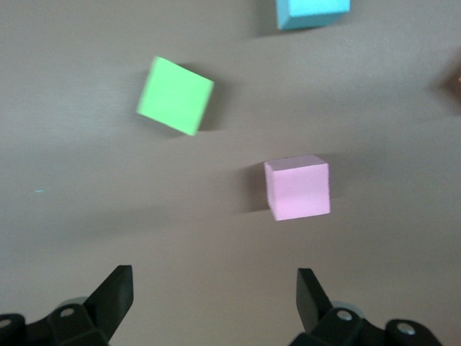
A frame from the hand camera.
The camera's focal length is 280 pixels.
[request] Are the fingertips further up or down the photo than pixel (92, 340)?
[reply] The fingertips are further up in the photo.
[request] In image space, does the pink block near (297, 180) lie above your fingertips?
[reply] Yes.
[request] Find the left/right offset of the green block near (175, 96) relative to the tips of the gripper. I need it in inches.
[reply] Roughly 1.9 inches to the left.
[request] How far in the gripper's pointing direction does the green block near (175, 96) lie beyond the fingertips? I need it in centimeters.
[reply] Still 12.8 centimeters.
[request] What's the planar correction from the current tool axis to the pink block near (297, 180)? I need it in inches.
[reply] The gripper should go 3.2 inches to the right and 1.7 inches up.
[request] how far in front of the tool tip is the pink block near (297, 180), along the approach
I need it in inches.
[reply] Around 5.9 inches to go.
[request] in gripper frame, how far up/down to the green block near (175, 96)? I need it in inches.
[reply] It's 5.2 inches up.
